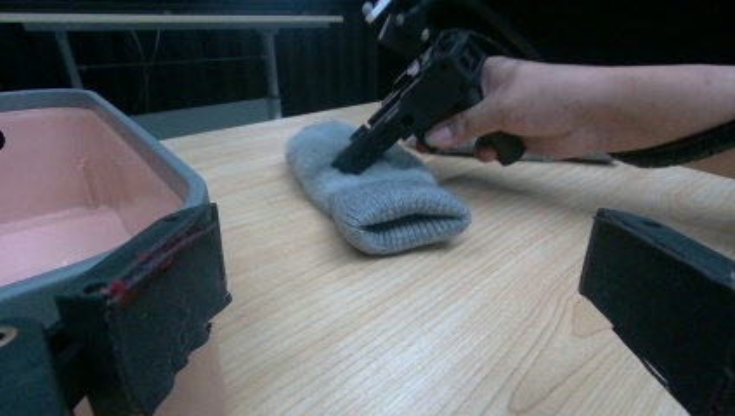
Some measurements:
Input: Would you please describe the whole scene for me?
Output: A knitted item with a ribbed opening lies on a wooden-looking table while a person's hand reaches in from the right with a black handheld tool against it. An open bin stands on the left, and the dark jaws of the camera's own gripper show at both sides. Behind the table, the background is dark, with another table partly visible.
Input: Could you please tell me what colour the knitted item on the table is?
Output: Grey
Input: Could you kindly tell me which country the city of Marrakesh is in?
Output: Marrakesh is in Morocco.
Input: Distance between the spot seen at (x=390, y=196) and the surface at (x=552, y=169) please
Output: The spot seen at (x=390, y=196) and the surface at (x=552, y=169) sit about 231 millimeters from each other.
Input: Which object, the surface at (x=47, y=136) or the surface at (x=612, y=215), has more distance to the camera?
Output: Between the surface at (x=47, y=136) and the surface at (x=612, y=215), the greater distance from the camera belongs to the surface at (x=47, y=136).
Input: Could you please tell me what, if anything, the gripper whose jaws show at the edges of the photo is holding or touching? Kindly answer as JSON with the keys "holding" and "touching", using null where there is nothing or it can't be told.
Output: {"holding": null, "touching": null}
